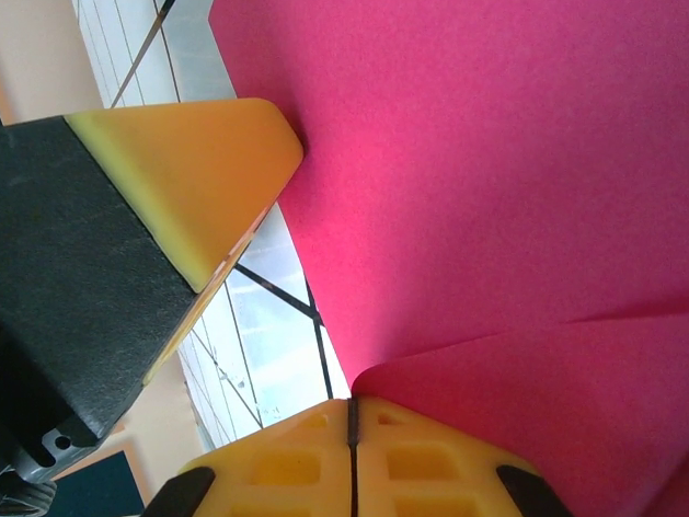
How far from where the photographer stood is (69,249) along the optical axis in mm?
71

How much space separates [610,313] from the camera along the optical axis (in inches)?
1.91

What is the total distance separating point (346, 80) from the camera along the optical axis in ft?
0.250

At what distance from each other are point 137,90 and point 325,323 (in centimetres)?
23.8

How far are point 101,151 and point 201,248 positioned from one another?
2.2 cm

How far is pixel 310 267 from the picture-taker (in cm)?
11.1

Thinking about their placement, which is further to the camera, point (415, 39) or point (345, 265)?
point (345, 265)

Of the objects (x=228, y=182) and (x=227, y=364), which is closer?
(x=228, y=182)

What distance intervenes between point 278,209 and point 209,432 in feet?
1.664

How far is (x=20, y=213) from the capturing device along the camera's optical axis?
69mm

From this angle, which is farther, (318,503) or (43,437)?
(43,437)

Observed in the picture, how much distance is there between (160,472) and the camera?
27.11 inches

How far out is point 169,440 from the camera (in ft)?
2.243

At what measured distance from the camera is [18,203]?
2.72 inches

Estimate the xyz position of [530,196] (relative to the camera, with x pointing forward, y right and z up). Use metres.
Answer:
(0.053, 0.023, 0.008)

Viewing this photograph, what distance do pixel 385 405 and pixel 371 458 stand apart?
0.059ft

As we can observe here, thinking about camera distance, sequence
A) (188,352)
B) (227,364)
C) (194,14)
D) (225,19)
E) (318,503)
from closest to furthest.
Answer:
(318,503) → (225,19) → (194,14) → (227,364) → (188,352)

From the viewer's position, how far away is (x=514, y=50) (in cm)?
4.9

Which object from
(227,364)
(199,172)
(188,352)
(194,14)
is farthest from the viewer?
(188,352)

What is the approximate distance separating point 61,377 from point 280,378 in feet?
0.339

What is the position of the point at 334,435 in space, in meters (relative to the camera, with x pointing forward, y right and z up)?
(0.073, -0.002, -0.030)

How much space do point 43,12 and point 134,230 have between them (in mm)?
598

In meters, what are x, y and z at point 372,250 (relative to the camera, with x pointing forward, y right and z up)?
(0.084, 0.006, 0.002)
